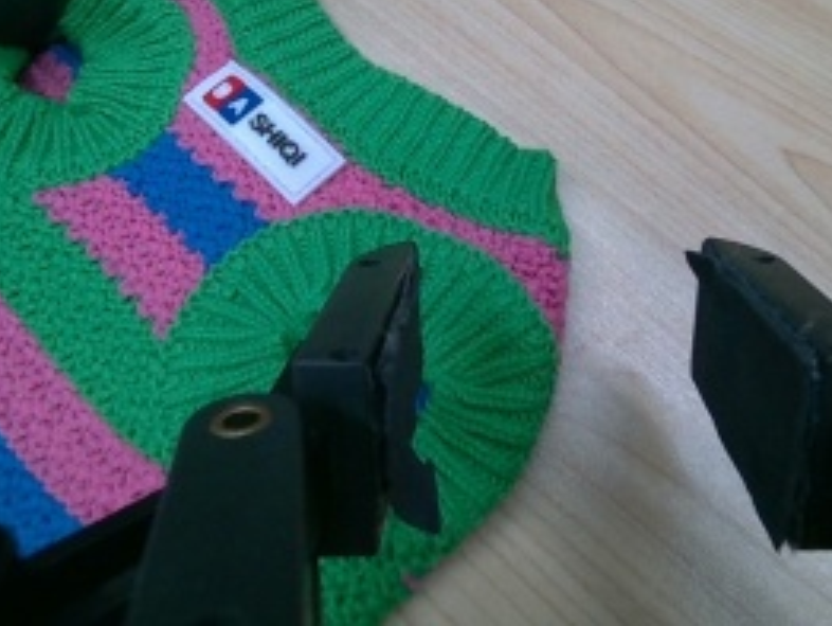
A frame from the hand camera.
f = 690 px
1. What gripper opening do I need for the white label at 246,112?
about 1.4 centimeters
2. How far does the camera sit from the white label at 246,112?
about 14.9 centimeters
